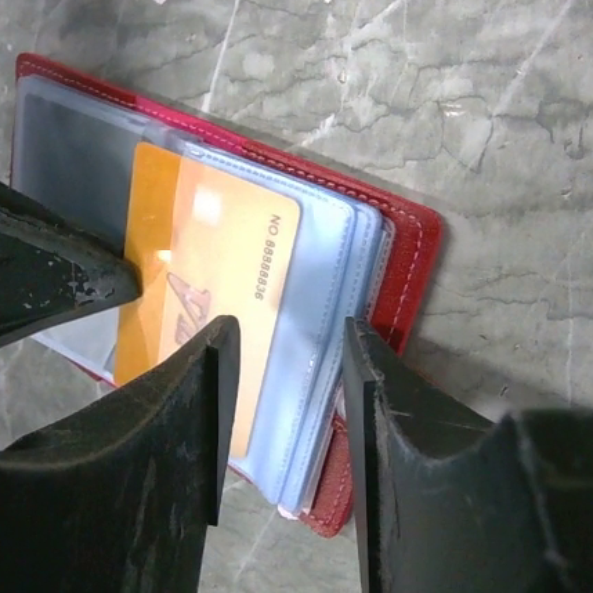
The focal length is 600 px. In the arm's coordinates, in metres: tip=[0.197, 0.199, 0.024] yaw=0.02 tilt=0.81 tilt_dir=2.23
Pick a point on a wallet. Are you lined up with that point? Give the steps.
Wallet: at (373, 241)
Spot straight below the gripper: (312, 322)
Gap right in the picture ≈ 0.016 m
Gap up in the picture ≈ 0.024 m
Picture right, in the arm's axes = (cos(yaw), sin(yaw)) = (cos(0.02), sin(0.02)) = (1.000, 0.020)
Picture up, in the arm's axes = (-sin(yaw), cos(yaw)) = (-0.020, 1.000)
Move = gap right × picture right + gap up × picture up = 0.016 × (1.000, 0.020) + 0.024 × (-0.020, 1.000) = (0.016, 0.024) m
Goal = tip + move = (0.197, 0.199) + (0.016, 0.024) = (0.213, 0.223) m
Distance to move = √(0.016² + 0.024²) = 0.029 m
Lined up (within 0.02 m)? 0.029 ≥ 0.02, so no
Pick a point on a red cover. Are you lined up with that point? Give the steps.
Red cover: at (413, 219)
Spot straight below the gripper: (312, 322)
Gap right in the picture ≈ 0.025 m
Gap up in the picture ≈ 0.029 m
Picture right, in the arm's axes = (cos(yaw), sin(yaw)) = (cos(0.02), sin(0.02)) = (1.000, 0.020)
Picture up, in the arm's axes = (-sin(yaw), cos(yaw)) = (-0.020, 1.000)
Move = gap right × picture right + gap up × picture up = 0.025 × (1.000, 0.020) + 0.029 × (-0.020, 1.000) = (0.024, 0.030) m
Goal = tip + move = (0.197, 0.199) + (0.024, 0.030) = (0.221, 0.229) m
Distance to move = √(0.024² + 0.030²) = 0.038 m
Lined up (within 0.02 m)? 0.038 ≥ 0.02, so no
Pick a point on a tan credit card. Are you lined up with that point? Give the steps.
Tan credit card: at (210, 223)
Spot straight below the gripper: (312, 322)
Gap right in the picture ≈ -0.033 m
Gap up in the picture ≈ 0.023 m
Picture right, in the arm's axes = (cos(yaw), sin(yaw)) = (cos(0.02), sin(0.02)) = (1.000, 0.020)
Picture up, in the arm's axes = (-sin(yaw), cos(yaw)) = (-0.020, 1.000)
Move = gap right × picture right + gap up × picture up = -0.033 × (1.000, 0.020) + 0.023 × (-0.020, 1.000) = (-0.033, 0.022) m
Goal = tip + move = (0.197, 0.199) + (-0.033, 0.022) = (0.164, 0.221) m
Distance to move = √((-0.033)² + 0.022²) = 0.040 m
Lined up (within 0.02 m)? 0.040 ≥ 0.02, so no
